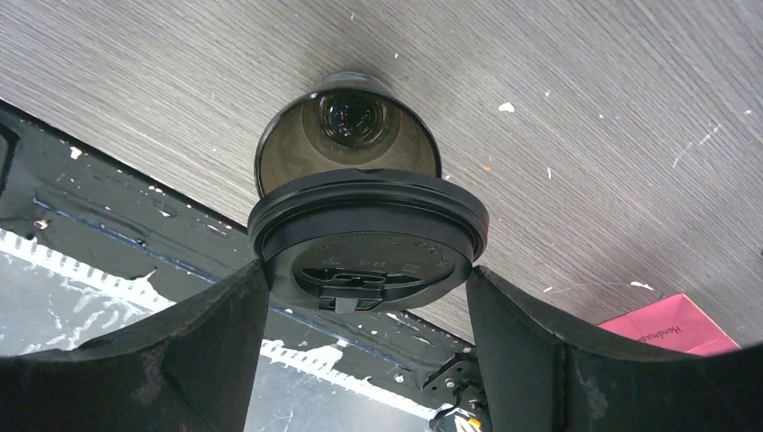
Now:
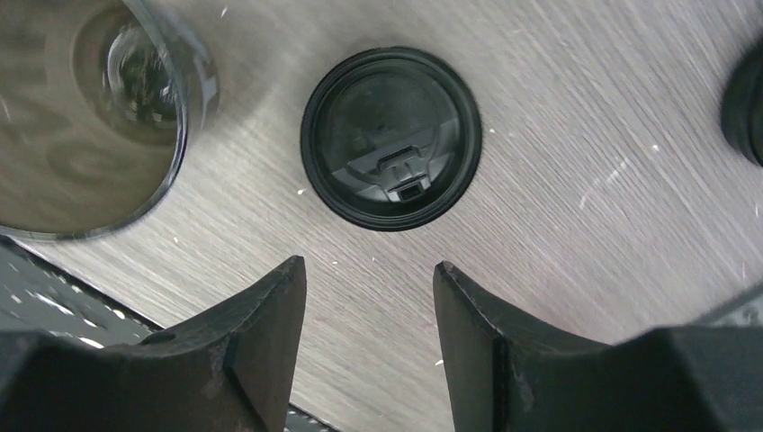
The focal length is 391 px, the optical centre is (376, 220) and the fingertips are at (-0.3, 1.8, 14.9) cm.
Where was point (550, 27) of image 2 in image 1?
[658, 28]
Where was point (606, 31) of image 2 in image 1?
[710, 22]
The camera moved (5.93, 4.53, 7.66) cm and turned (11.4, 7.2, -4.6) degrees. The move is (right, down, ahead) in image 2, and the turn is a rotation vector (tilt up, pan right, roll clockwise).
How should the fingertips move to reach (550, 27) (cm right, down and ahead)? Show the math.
Match in image 1: (658, 28)
Lens distortion: small
Without the rotation = (658, 28) rotated by (-11.4, -7.2, 4.6) degrees = (584, 145)
Shift in y = 145 - 27 = 118 px
Pixels from centre = 145 - 220 = -75 px
Depth = (focal length * move down - pixels from centre * move ahead) / shift = (391 * 4.53 - (-75) * 7.66) / 118 = (1771.23 - (-574.5)) / 118 = 2345.73 / 118 = 19.9 cm
Right of the camera ~ 8.9 cm
Down from the camera ~ -9.9 cm
From the fingertips = (right, down, depth) - fingertips = (8.9, -9.9, 19.9) - (-0.3, 1.8, 14.9) = (9.2, -11.7, 5.0) cm
Is that point where the fingertips would close? no
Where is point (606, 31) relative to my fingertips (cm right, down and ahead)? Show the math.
Match in image 1: (710, 22)
Lens distortion: small
Without the rotation = (710, 22) rotated by (-11.4, -7.2, 4.6) degrees = (625, 145)
Shift in y = 145 - 31 = 114 px
Pixels from centre = 145 - 220 = -75 px
Depth = (focal length * move down - pixels from centre * move ahead) / shift = (391 * 4.53 - (-75) * 7.66) / 114 = (1771.23 - (-574.5)) / 114 = 2345.73 / 114 = 20.6 cm
Right of the camera ~ 12.3 cm
Down from the camera ~ -10.1 cm
From the fingertips = (right, down, depth) - fingertips = (12.3, -10.1, 20.6) - (-0.3, 1.8, 14.9) = (12.6, -11.9, 5.7) cm
Is that point where the fingertips would close? no
